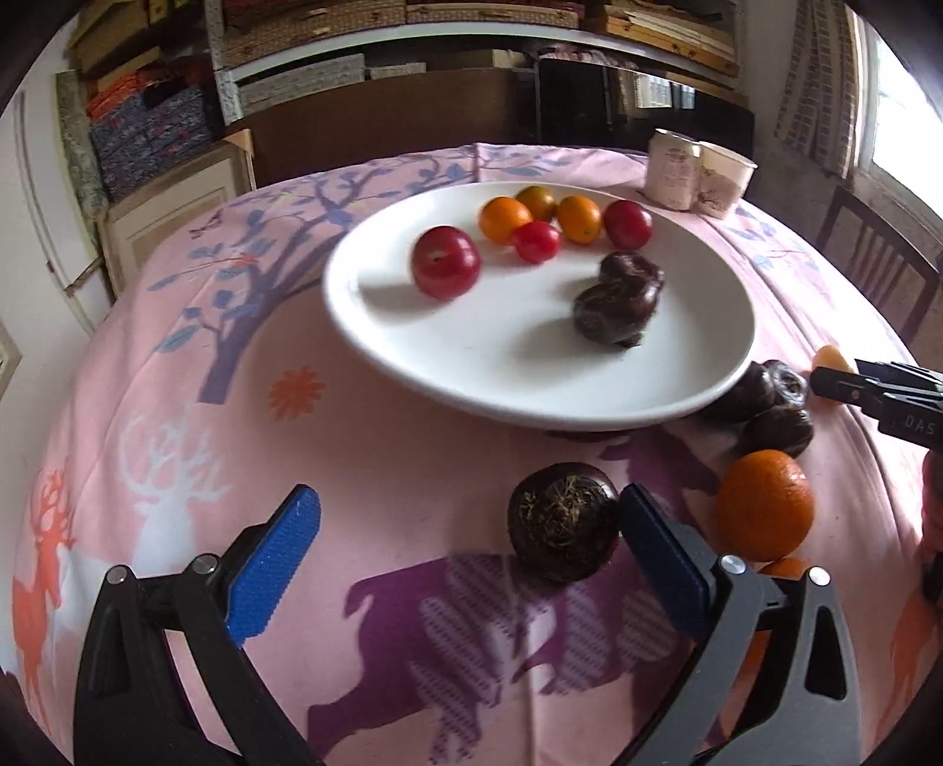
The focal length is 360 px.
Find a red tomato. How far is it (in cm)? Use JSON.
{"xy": [447, 264], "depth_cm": 18.0}
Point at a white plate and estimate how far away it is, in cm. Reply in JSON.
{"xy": [502, 352], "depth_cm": 17.6}
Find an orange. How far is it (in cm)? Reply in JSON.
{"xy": [502, 216], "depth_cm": 22.6}
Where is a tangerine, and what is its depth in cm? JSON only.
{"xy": [577, 214], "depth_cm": 22.9}
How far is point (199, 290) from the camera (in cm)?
25.4
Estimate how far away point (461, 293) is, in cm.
19.4
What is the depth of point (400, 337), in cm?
17.9
